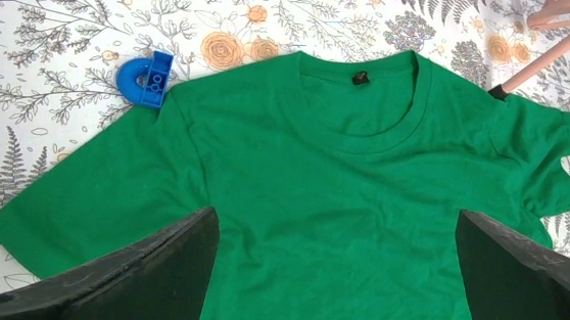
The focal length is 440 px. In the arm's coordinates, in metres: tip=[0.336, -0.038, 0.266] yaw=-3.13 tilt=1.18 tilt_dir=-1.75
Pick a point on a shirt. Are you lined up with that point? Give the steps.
Shirt: at (339, 166)
Going straight down, the gripper lands at: (214, 259)
Offset right in the picture ~ 0.111 m
Offset up in the picture ~ 0.093 m
Picture right, in the arm's axes = (cos(yaw), sin(yaw)) = (cos(-3.13), sin(-3.13)) = (-1.000, -0.012)
Picture up, in the arm's axes = (-sin(yaw), cos(yaw)) = (0.012, -1.000)
Move = offset right * picture right + offset up * picture up = 0.111 * (-1.000, -0.012) + 0.093 * (0.012, -1.000) = (-0.110, -0.094) m
Target = tip + move = (0.336, -0.038) + (-0.110, -0.094) = (0.226, -0.132) m
Length of the move = sqrt((-0.110)**2 + (-0.094)**2) = 0.145 m
Lined up (within 0.02 m)? 0.145 >= 0.02, so no
